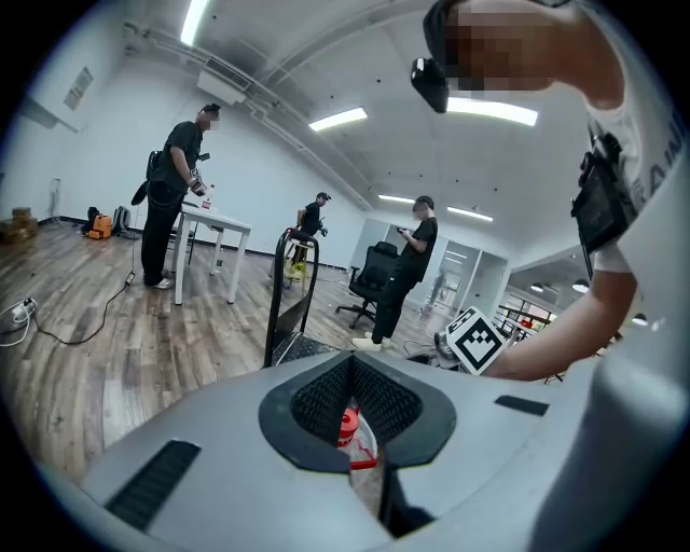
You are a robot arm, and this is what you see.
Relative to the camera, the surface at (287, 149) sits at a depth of 3.2 m.
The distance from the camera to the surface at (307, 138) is 3.2 m.
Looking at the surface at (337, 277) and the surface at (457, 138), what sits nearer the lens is the surface at (457, 138).
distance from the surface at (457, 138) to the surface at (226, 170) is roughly 4.5 m
